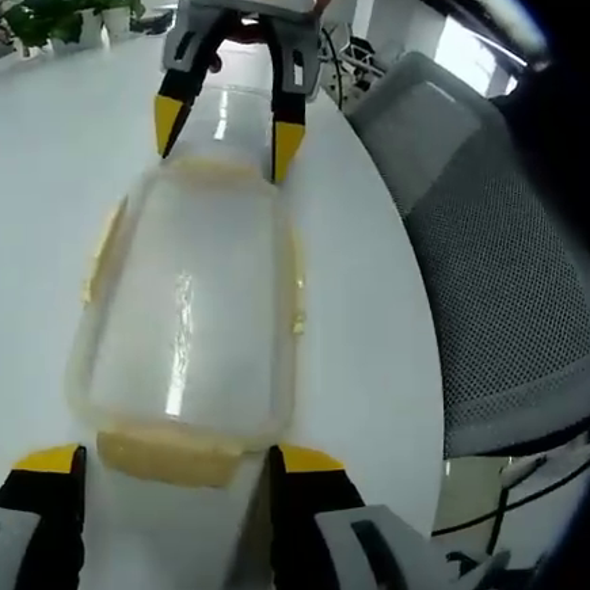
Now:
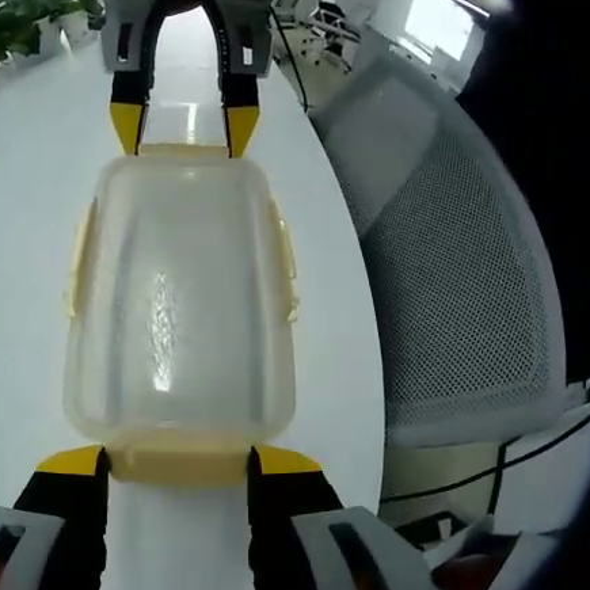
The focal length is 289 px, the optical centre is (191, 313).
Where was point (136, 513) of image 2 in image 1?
[111, 529]
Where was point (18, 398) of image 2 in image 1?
out of view
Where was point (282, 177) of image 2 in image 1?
[322, 152]
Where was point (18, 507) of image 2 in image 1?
on the gripper
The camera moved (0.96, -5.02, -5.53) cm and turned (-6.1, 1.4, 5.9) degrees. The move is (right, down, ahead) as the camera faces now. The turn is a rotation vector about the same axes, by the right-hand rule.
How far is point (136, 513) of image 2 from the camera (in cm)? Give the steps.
In image 1: (111, 529)
Lens distortion: too large to triangulate
Depth ≈ 16.8 cm
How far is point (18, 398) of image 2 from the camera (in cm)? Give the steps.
In image 1: out of view, so can't triangulate
Depth ≈ 19.3 cm
